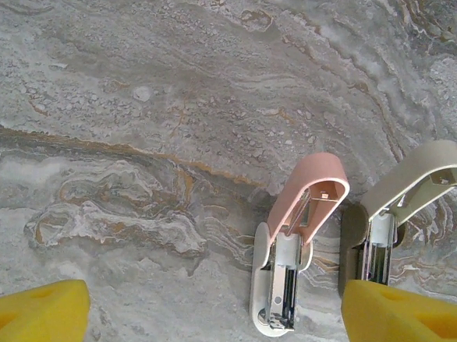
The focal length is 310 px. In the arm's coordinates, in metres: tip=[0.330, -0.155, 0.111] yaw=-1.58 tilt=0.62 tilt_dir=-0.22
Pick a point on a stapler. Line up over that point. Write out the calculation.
Stapler: at (293, 230)
Where the gripper would land: (193, 264)
Error right in the picture ≈ 0.054 m
Error up in the picture ≈ 0.019 m
Picture right, in the arm's axes = (cos(yaw), sin(yaw)) = (cos(-1.58), sin(-1.58)) = (-0.009, -1.000)
Picture up, in the arm's axes = (-sin(yaw), cos(yaw)) = (1.000, -0.009)
Move = error right × picture right + error up × picture up = 0.054 × (-0.009, -1.000) + 0.019 × (1.000, -0.009) = (0.019, -0.054) m
New position = tip + move = (0.330, -0.155) + (0.019, -0.054) = (0.349, -0.209) m
Length of the move = √(0.019² + (-0.054)²) = 0.057 m
Lined up already (within 0.02 m)? 0.057 ≥ 0.02, so no
